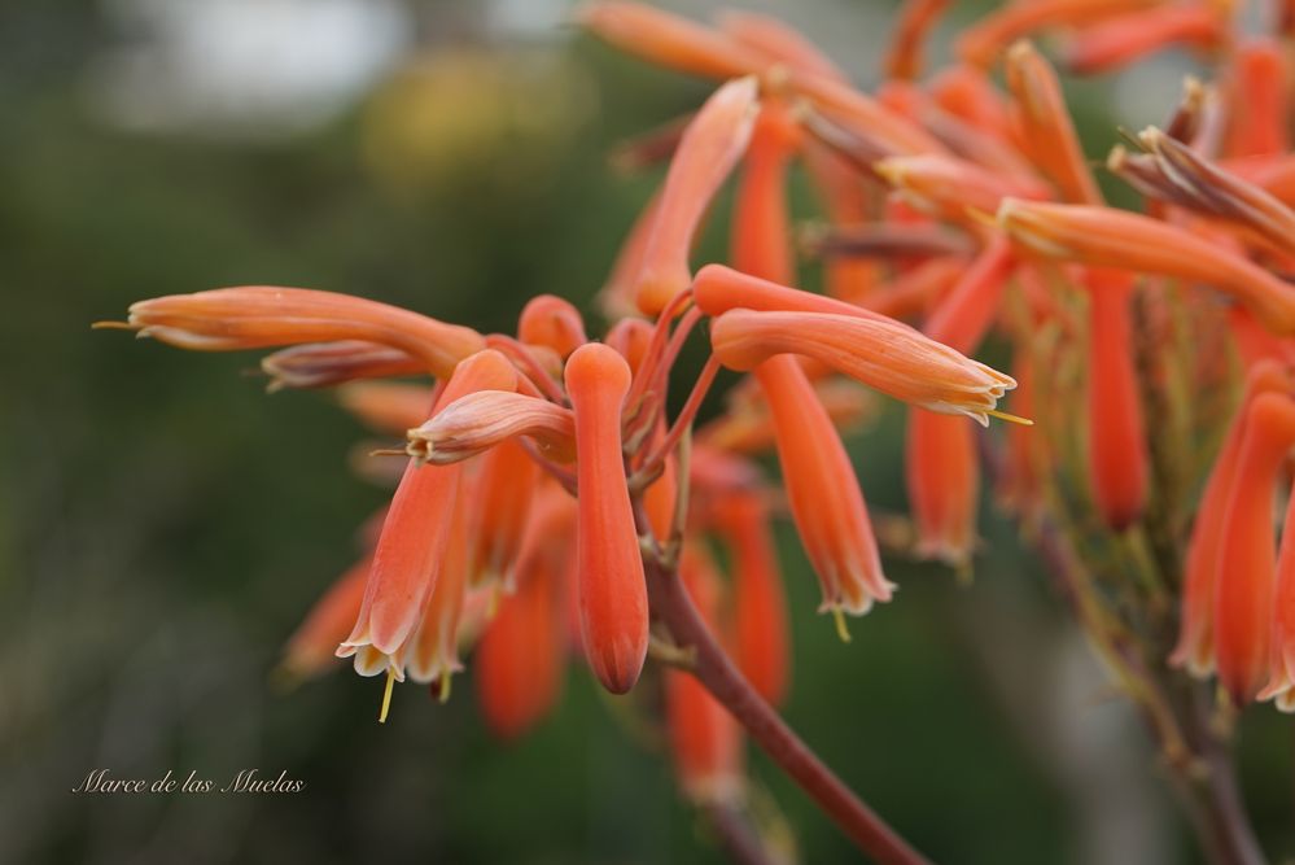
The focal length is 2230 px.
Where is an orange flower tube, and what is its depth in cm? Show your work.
Pixel: (297, 324)
Edges: (131, 311), (484, 340)
Size in pixels = sqrt((484 - 131)**2 + (340 - 311)**2) = 354 px
Real size ~ 3.2 cm
Distance = focal length * real size / size in pixels = 2230 * 3.2 / 354 = 20.2 cm
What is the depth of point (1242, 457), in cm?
20.6
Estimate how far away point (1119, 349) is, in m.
0.224
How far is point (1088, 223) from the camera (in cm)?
21.0
